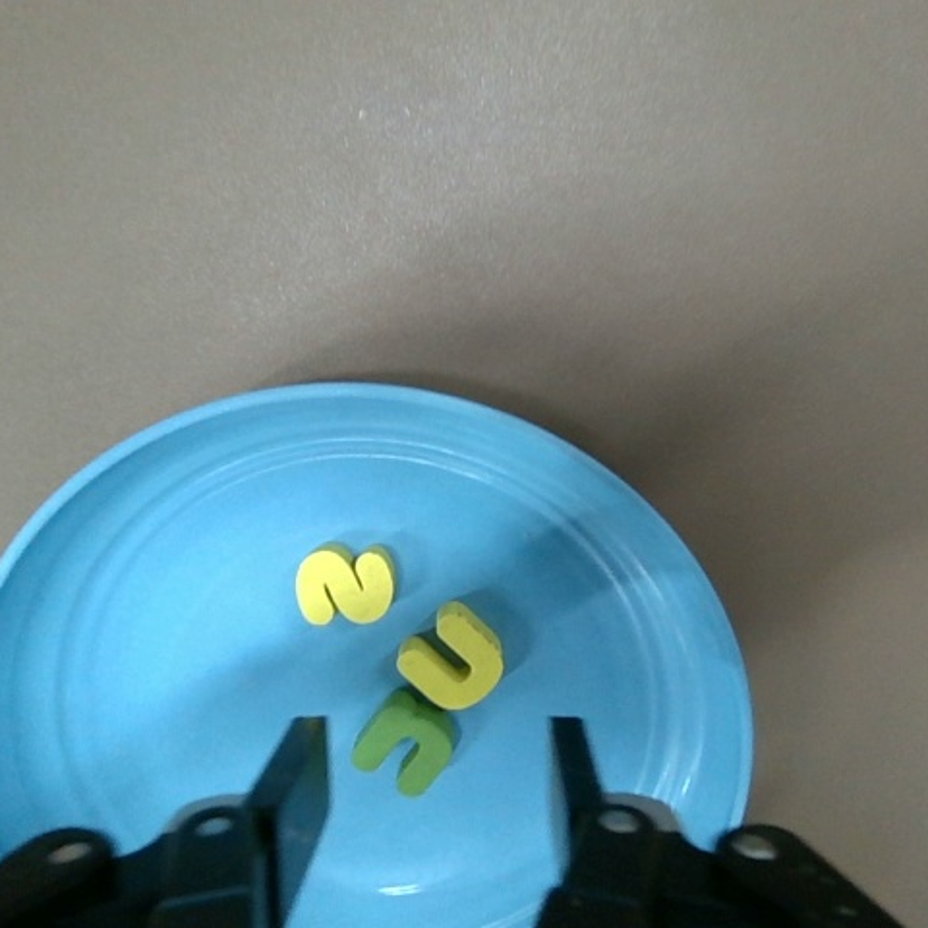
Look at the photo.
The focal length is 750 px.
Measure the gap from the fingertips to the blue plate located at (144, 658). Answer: 8.9 cm
